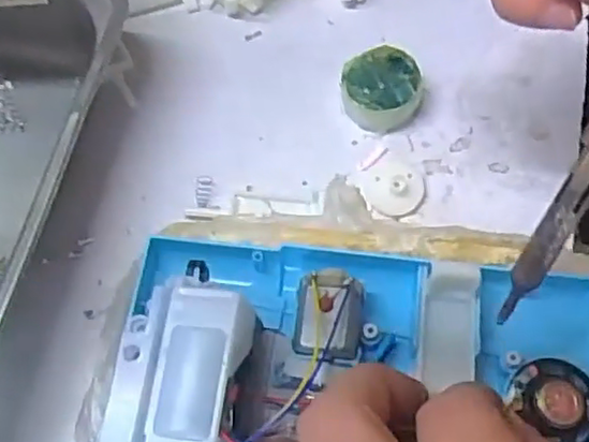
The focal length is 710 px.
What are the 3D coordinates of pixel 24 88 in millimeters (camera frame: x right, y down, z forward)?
(-117, -57, 308)

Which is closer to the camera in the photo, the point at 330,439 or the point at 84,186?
the point at 330,439

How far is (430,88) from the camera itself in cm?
30.5

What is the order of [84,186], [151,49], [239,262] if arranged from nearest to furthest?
1. [239,262]
2. [84,186]
3. [151,49]

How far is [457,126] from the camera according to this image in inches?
11.70

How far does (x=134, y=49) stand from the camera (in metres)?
0.323

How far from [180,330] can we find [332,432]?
4.9cm

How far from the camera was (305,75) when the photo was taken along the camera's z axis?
1.026 ft

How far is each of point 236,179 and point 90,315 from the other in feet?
0.256

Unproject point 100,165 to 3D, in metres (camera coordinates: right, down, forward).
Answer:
(-0.080, -0.023, 0.294)

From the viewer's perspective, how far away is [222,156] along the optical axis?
0.297 metres

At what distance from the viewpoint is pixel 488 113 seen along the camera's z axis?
299 millimetres

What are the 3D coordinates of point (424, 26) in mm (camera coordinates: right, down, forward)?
(59, -89, 320)

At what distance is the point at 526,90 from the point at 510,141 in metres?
0.028

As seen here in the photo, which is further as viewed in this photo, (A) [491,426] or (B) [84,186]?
(B) [84,186]

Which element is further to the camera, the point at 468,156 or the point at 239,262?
the point at 468,156

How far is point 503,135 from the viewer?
293 millimetres

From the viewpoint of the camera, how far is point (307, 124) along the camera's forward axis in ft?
0.993

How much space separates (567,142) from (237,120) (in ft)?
0.457

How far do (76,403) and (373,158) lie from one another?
14.9cm

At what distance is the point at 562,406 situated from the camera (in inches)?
8.18

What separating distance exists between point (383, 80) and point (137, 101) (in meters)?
0.107

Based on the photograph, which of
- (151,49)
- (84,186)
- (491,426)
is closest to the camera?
(491,426)
